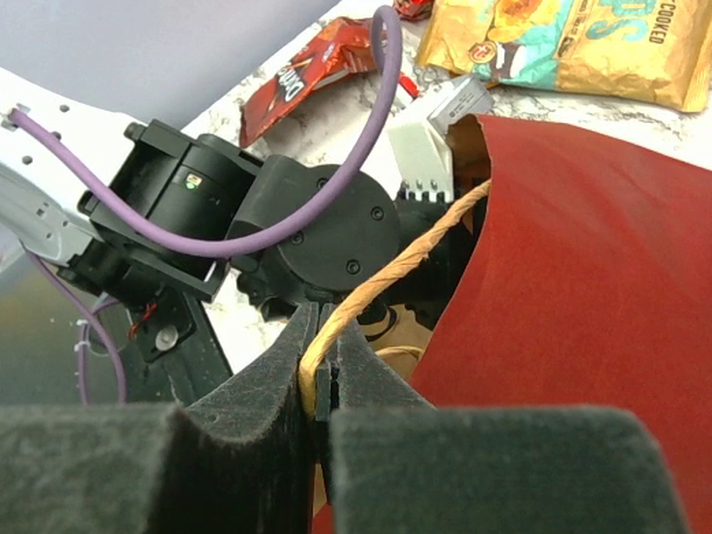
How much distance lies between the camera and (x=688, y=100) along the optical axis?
0.476 m

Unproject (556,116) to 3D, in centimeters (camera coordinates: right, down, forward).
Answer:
(20.2, -15.1, 53.6)

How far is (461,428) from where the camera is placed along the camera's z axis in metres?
0.034

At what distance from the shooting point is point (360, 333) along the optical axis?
0.116 meters

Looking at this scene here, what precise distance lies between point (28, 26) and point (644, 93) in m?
0.711

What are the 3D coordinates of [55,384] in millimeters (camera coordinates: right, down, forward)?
(-364, 142, 647)

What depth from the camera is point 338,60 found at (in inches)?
23.45

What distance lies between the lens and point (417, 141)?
309mm

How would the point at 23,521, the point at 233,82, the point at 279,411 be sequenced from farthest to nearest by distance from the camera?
1. the point at 233,82
2. the point at 279,411
3. the point at 23,521

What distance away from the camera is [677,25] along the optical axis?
1.550ft

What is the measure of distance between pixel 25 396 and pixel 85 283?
0.210 metres

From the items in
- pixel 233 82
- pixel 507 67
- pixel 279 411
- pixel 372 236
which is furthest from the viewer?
pixel 233 82

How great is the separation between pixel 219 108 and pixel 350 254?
63.7 centimetres

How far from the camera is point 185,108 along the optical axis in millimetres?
826

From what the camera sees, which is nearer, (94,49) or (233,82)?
(94,49)

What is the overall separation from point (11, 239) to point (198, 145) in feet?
2.338

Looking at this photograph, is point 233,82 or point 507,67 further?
point 233,82

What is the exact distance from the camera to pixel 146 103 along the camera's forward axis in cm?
79.1

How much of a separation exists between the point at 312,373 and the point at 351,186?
151mm

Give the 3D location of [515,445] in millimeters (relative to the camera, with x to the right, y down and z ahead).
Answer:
(10, 11, 33)

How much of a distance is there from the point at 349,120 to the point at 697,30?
36.7 centimetres

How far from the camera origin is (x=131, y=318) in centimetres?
64.5

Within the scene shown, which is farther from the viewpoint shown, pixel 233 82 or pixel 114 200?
pixel 233 82
